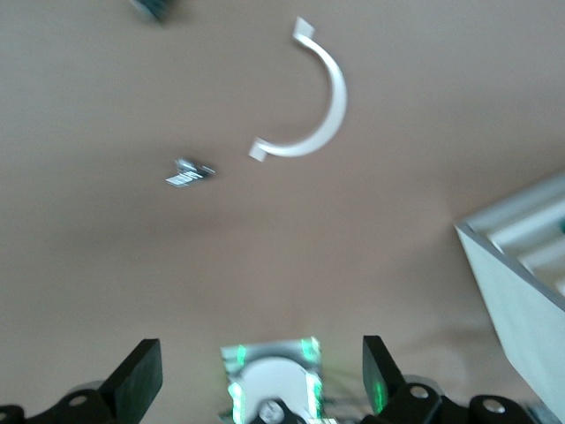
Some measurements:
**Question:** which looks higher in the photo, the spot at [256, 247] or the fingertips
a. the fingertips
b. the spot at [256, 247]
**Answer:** b

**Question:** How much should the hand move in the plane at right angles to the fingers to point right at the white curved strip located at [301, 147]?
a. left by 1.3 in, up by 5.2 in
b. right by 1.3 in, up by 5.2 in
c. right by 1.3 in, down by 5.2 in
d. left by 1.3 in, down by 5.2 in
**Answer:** b

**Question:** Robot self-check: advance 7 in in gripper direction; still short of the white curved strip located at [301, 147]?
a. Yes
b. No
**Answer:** a

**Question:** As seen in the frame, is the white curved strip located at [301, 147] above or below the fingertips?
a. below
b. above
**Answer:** b

